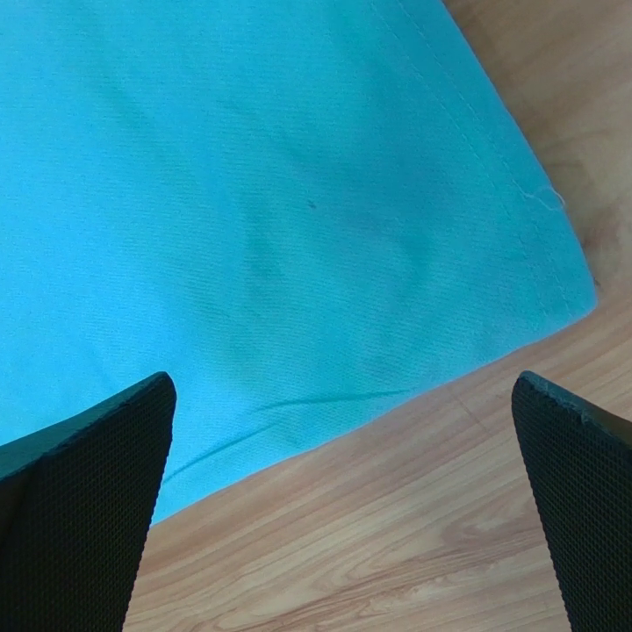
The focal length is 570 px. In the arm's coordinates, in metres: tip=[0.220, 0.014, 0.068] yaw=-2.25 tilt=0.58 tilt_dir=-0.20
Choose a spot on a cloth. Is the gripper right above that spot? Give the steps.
Cloth: at (213, 191)
Spot straight below the gripper: (394, 307)
Gap right in the picture ≈ -0.068 m
Gap up in the picture ≈ 0.036 m
Picture right, in the arm's axes = (cos(yaw), sin(yaw)) = (cos(-2.25), sin(-2.25)) = (-0.628, -0.778)
Picture up, in the arm's axes = (-sin(yaw), cos(yaw)) = (0.778, -0.628)
Move = gap right × picture right + gap up × picture up = -0.068 × (-0.628, -0.778) + 0.036 × (0.778, -0.628) = (0.071, 0.030) m
New position = tip + move = (0.220, 0.014) + (0.071, 0.030) = (0.291, 0.044) m
Length of the move = √(0.071² + 0.030²) = 0.077 m
Lined up (within 0.02 m)? 0.077 ≥ 0.02, so no
